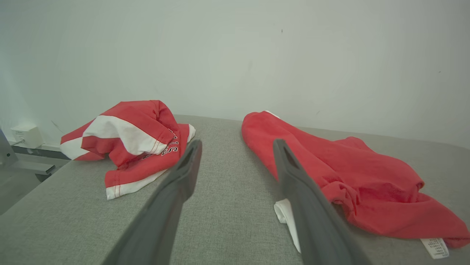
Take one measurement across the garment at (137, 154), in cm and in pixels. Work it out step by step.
True span ~ 12.9 cm
Edge pixels: (109, 109), (153, 180)
Apparent span = sqrt((153 - 109)**2 + (180 - 109)**2) = 84 px
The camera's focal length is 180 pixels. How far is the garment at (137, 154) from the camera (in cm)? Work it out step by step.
Depth = focal length * true span / apparent span = 180 * 12.9 / 84 = 27.6 cm
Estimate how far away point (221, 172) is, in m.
0.294
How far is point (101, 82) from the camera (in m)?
0.626
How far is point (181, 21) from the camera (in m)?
0.538
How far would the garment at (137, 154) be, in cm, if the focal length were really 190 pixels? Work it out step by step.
Depth = focal length * true span / apparent span = 190 * 12.9 / 84 = 29.2 cm
